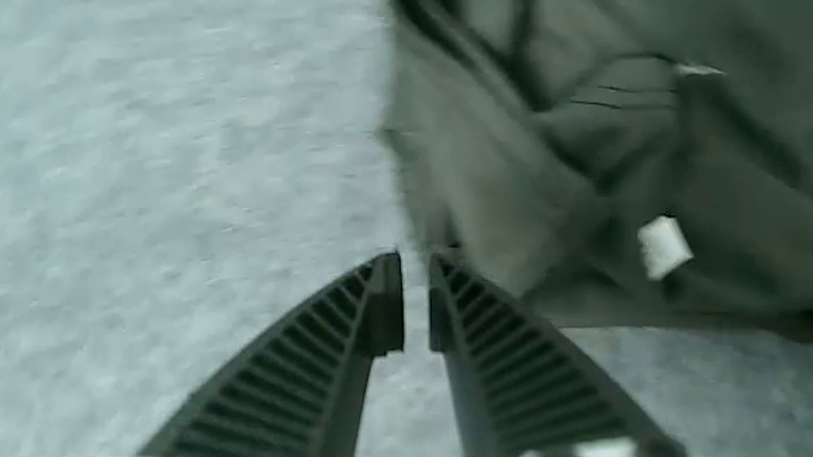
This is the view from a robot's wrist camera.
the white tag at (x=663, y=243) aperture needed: 16 mm
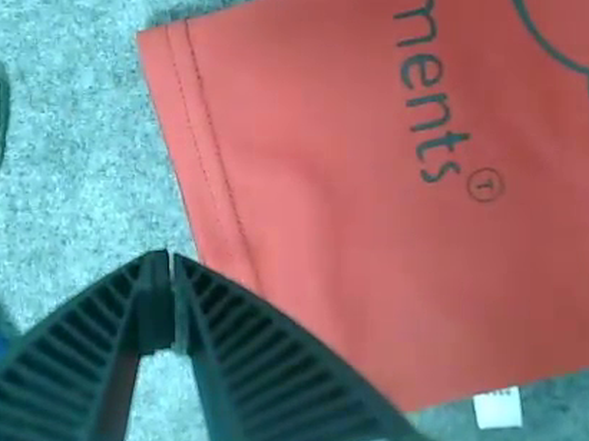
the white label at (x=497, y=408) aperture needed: 16 mm
